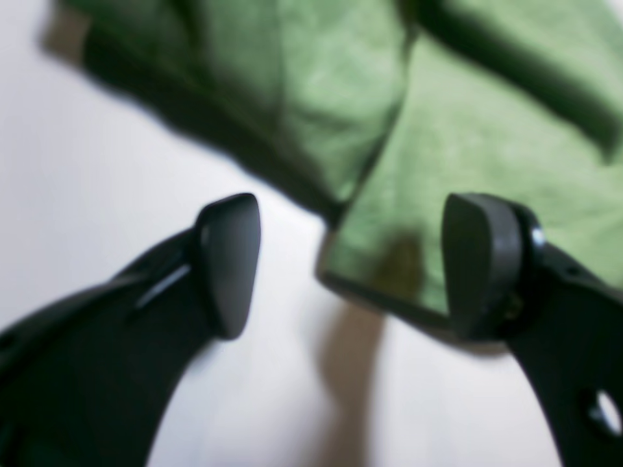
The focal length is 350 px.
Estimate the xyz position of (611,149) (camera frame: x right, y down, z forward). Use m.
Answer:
(0.157, -0.044, 0.165)

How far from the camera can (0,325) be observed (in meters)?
0.112

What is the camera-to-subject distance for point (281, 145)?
12.7 cm

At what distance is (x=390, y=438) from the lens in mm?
134

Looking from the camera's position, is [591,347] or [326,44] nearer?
[591,347]

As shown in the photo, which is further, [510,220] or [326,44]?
[326,44]

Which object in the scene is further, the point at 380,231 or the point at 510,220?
the point at 380,231

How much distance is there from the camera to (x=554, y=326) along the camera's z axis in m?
0.068

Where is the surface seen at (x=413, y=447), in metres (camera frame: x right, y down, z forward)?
(0.041, 0.085, 0.135)

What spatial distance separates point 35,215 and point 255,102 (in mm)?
75

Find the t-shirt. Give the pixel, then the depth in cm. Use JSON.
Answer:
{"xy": [485, 130], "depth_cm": 14.8}

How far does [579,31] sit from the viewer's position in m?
0.164

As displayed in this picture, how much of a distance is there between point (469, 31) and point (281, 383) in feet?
0.551

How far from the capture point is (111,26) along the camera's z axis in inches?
4.79

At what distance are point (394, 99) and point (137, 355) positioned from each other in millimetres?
117

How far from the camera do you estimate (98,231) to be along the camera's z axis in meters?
0.120

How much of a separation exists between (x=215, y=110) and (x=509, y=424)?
0.177m

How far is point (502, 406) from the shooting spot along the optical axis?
0.144 m
